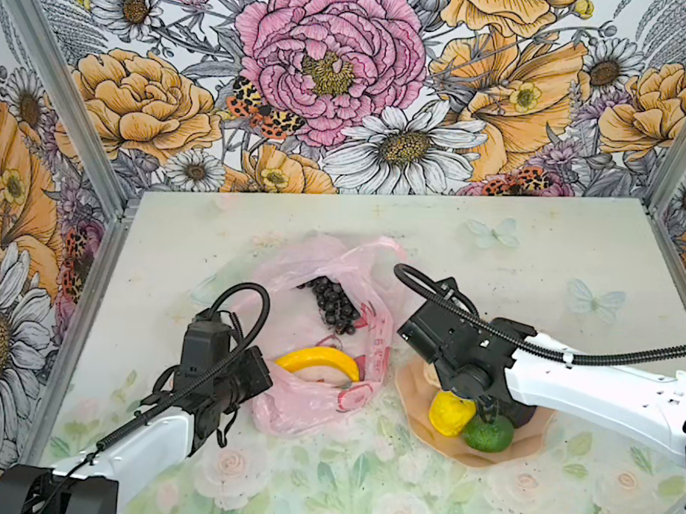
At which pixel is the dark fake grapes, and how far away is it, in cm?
(340, 312), 102.0 cm
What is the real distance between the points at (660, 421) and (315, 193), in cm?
91.6
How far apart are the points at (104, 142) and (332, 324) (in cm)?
60.7
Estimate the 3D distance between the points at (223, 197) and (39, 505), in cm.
85.8
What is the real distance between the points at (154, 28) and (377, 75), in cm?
39.6
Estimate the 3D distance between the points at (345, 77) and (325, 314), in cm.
43.8
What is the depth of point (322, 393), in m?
0.89
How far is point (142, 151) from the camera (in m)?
1.18
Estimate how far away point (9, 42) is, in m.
0.91
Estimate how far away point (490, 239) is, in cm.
119.0
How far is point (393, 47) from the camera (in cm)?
100.4
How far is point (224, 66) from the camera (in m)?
1.03
